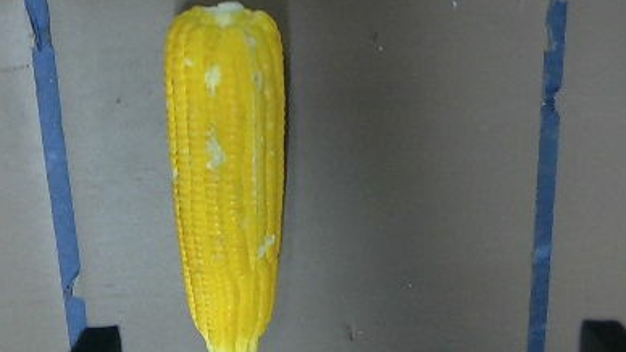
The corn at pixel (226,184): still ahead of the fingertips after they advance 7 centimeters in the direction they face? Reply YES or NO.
YES
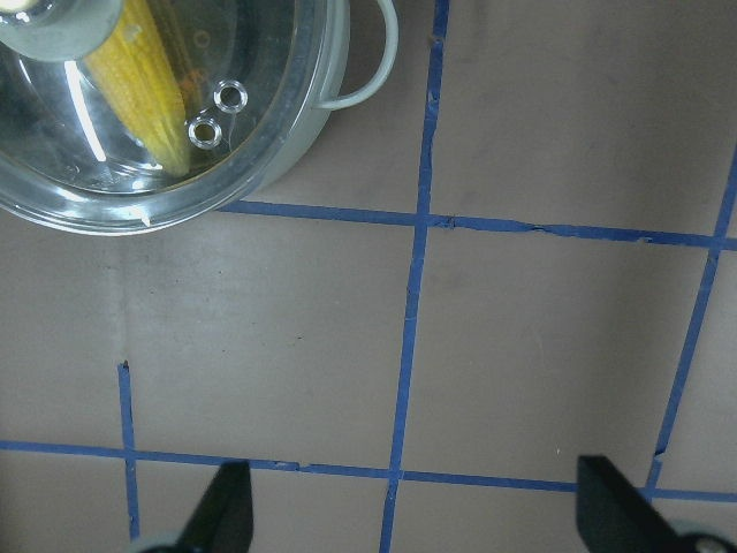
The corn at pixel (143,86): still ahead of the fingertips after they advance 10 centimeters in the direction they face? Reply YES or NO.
YES
